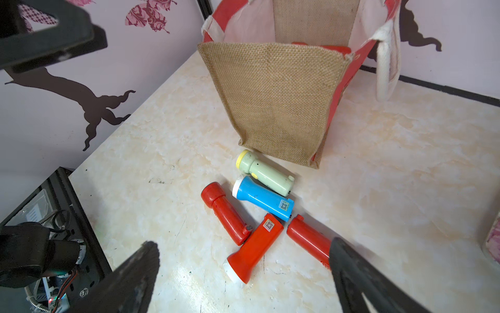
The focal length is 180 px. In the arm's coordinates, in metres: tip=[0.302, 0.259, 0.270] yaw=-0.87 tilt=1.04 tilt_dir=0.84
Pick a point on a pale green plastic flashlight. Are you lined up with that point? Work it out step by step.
Pale green plastic flashlight: at (250, 165)
Going straight down, the gripper lands at: (278, 263)
Gap right in the image ≈ -0.038 m
Gap up in the image ≈ 0.161 m
Image right, in the arm's axes = (cos(yaw), sin(yaw)) = (cos(-0.87), sin(-0.87)) = (0.645, -0.764)
Image up, in the arm's axes = (-sin(yaw), cos(yaw)) = (0.764, 0.645)
Move = gap right * image right + gap up * image up = -0.038 * (0.645, -0.764) + 0.161 * (0.764, 0.645) = (0.098, 0.133) m
Target = tip + move = (0.302, 0.259) + (0.098, 0.133) = (0.400, 0.392) m
Length of the move = sqrt(0.098^2 + 0.133^2) = 0.165 m
Lined up (within 0.02 m)? 0.165 >= 0.02, so no
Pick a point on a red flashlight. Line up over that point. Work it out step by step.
Red flashlight: at (214, 198)
Going straight down, the gripper lands at: (278, 263)
Gap right in the image ≈ -0.113 m
Gap up in the image ≈ 0.103 m
Image right, in the arm's axes = (cos(yaw), sin(yaw)) = (cos(-0.87), sin(-0.87)) = (0.645, -0.764)
Image up, in the arm's axes = (-sin(yaw), cos(yaw)) = (0.764, 0.645)
Move = gap right * image right + gap up * image up = -0.113 * (0.645, -0.764) + 0.103 * (0.764, 0.645) = (0.006, 0.153) m
Target = tip + move = (0.302, 0.259) + (0.006, 0.153) = (0.308, 0.412) m
Length of the move = sqrt(0.006^2 + 0.153^2) = 0.153 m
Lined up before the move (within 0.02 m)? 0.153 >= 0.02, so no
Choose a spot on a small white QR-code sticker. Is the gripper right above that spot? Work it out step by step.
Small white QR-code sticker: at (268, 225)
Going straight down, the gripper lands at: (278, 263)
Gap right in the image ≈ -0.011 m
Gap up in the image ≈ 0.054 m
Image right, in the arm's axes = (cos(yaw), sin(yaw)) = (cos(-0.87), sin(-0.87)) = (0.645, -0.764)
Image up, in the arm's axes = (-sin(yaw), cos(yaw)) = (0.764, 0.645)
Move = gap right * image right + gap up * image up = -0.011 * (0.645, -0.764) + 0.054 * (0.764, 0.645) = (0.034, 0.043) m
Target = tip + move = (0.302, 0.259) + (0.034, 0.043) = (0.336, 0.302) m
Length of the move = sqrt(0.034^2 + 0.043^2) = 0.055 m
Lined up (within 0.02 m)? 0.055 >= 0.02, so no
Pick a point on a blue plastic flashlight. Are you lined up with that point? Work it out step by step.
Blue plastic flashlight: at (247, 190)
Going straight down, the gripper lands at: (278, 263)
Gap right in the image ≈ -0.046 m
Gap up in the image ≈ 0.112 m
Image right, in the arm's axes = (cos(yaw), sin(yaw)) = (cos(-0.87), sin(-0.87)) = (0.645, -0.764)
Image up, in the arm's axes = (-sin(yaw), cos(yaw)) = (0.764, 0.645)
Move = gap right * image right + gap up * image up = -0.046 * (0.645, -0.764) + 0.112 * (0.764, 0.645) = (0.056, 0.107) m
Target = tip + move = (0.302, 0.259) + (0.056, 0.107) = (0.358, 0.366) m
Length of the move = sqrt(0.056^2 + 0.107^2) = 0.121 m
Lined up (within 0.02 m)? 0.121 >= 0.02, so no
